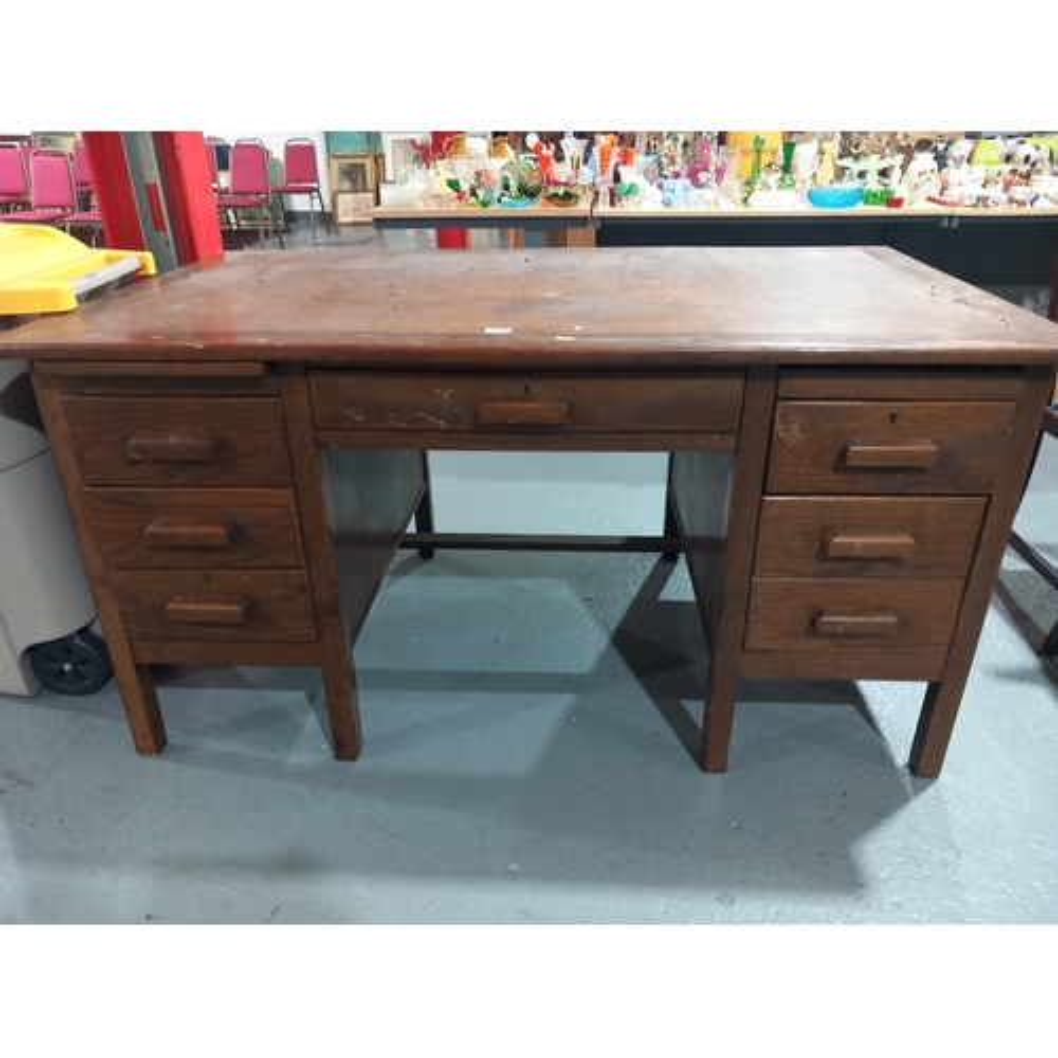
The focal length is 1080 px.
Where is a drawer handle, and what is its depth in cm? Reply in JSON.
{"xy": [172, 449], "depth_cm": 171.4}
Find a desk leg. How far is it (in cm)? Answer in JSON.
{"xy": [982, 580], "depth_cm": 175.9}
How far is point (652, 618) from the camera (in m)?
2.427
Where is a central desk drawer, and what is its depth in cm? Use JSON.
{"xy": [525, 400], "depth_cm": 166.4}
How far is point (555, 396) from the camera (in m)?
1.661
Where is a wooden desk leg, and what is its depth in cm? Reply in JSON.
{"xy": [735, 568], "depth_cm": 177.7}
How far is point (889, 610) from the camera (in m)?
1.791
